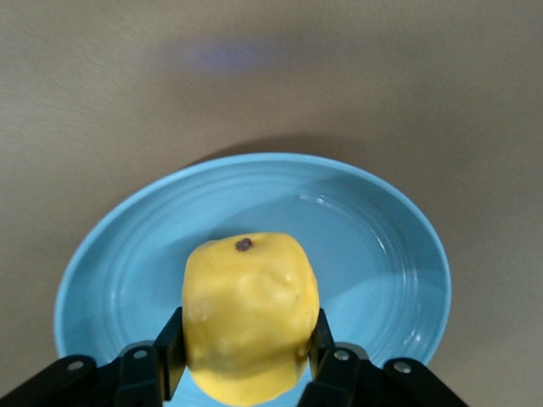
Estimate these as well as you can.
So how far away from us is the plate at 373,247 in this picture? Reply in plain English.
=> The plate at 373,247 sits about 17.8 centimetres away.
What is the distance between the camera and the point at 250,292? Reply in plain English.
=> 12.5 centimetres from the camera.
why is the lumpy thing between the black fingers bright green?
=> it's yellow, not green
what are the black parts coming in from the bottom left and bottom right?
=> gripper fingers
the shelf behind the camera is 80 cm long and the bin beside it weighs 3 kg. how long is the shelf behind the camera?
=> the shelf is 80 cm long.
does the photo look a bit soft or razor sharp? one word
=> soft
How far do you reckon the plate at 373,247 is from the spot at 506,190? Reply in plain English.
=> Straight line: 8.4 centimetres.
